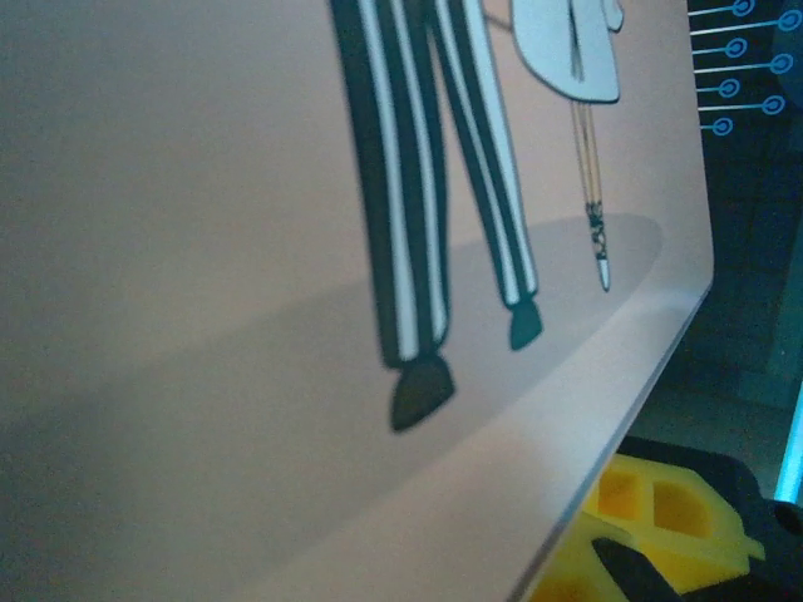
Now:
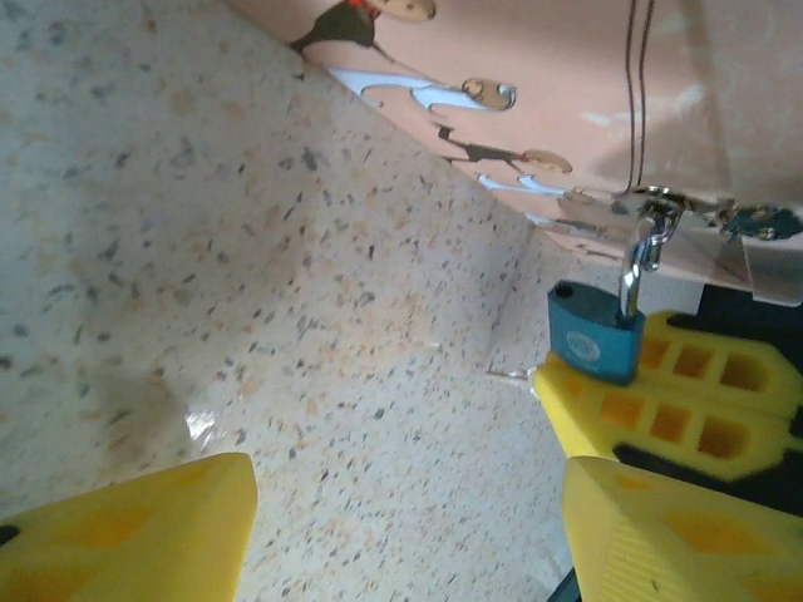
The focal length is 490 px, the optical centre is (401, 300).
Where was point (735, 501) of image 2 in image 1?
on the gripper
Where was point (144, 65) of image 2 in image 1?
out of view
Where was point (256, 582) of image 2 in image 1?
out of view
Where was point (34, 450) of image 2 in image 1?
out of view
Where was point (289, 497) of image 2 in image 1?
out of view
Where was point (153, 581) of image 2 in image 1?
on the gripper
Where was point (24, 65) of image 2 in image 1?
out of view
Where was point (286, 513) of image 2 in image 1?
out of view
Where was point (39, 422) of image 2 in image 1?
out of view
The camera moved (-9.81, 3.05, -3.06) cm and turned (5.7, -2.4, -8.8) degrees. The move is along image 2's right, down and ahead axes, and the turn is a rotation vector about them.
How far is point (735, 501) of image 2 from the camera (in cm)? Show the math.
In image 1: it moves with the camera, so can't triangulate
Depth ≈ 7.1 cm
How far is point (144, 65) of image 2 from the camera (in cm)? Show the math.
In image 1: out of view, so can't triangulate
Depth ≈ 7.5 cm
